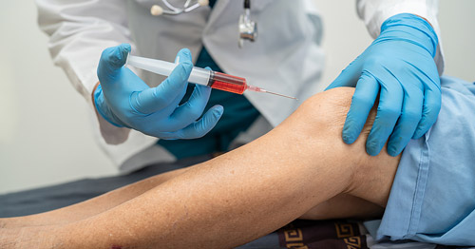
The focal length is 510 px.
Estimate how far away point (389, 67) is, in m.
0.499
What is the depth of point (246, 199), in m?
0.446
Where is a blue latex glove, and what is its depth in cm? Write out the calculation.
Pixel: (393, 86)
Edge pixels: (374, 154), (414, 15)
Size in the image = sqrt((414 - 374)^2 + (154 - 15)^2) = 145 px
True size ≈ 13.8 cm
Distance from the camera = focal length * true size / size in the image = 510 * 13.8 / 145 = 48.5 cm
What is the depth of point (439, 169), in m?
0.465
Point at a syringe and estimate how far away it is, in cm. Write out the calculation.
Pixel: (199, 76)
Edge pixels: (127, 59), (294, 99)
Size in the image = sqrt((294 - 127)^2 + (99 - 59)^2) = 172 px
True size ≈ 16.2 cm
Distance from the camera = focal length * true size / size in the image = 510 * 16.2 / 172 = 48.0 cm
